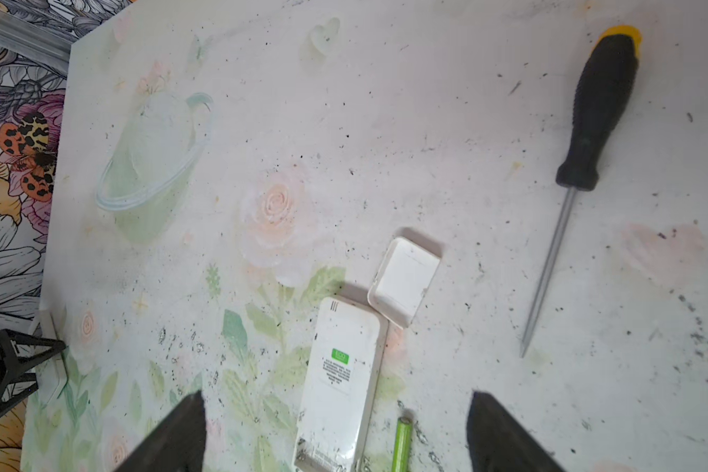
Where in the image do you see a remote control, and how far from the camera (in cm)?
column 341, row 391, 26.4 centimetres
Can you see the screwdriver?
Yep
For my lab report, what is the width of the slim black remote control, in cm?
No slim black remote control in view, so I can't say.
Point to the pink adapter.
I can't see the pink adapter here.
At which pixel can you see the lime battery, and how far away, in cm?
column 400, row 452, 24.5 centimetres
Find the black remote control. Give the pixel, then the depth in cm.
I can't find the black remote control in this picture.
